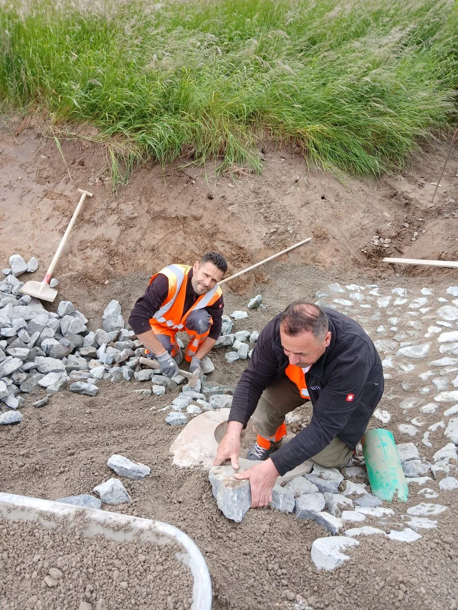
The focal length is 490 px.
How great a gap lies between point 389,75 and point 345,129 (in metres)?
0.97

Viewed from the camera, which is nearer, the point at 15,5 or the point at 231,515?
the point at 231,515

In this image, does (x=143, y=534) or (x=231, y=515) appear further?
(x=231, y=515)

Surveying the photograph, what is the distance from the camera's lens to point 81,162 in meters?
5.40

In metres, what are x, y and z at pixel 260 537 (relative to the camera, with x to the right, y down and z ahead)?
(0.14, 1.03, 2.18)

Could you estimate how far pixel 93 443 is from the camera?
2.88 m

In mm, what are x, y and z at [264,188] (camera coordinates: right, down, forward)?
(392, -1310, 5531)

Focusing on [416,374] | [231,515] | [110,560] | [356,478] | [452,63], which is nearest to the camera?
[110,560]

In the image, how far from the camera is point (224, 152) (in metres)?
5.53

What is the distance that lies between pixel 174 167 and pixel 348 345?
3.68 metres

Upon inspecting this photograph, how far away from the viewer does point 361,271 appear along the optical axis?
17.5ft

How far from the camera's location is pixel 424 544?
83.5 inches

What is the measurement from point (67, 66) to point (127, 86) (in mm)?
704

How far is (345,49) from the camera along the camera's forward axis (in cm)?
619

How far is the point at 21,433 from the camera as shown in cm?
302

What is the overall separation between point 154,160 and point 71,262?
145 cm

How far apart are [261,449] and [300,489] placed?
0.66 m

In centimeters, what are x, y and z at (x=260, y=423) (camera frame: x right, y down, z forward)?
(20, 75, 311)

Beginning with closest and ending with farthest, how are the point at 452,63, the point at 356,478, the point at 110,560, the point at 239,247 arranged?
the point at 110,560 → the point at 356,478 → the point at 239,247 → the point at 452,63

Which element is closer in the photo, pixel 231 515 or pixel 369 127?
pixel 231 515

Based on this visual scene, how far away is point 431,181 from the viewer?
6.10 metres

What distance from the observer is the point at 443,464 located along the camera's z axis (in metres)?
2.75

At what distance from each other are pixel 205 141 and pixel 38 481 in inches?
158
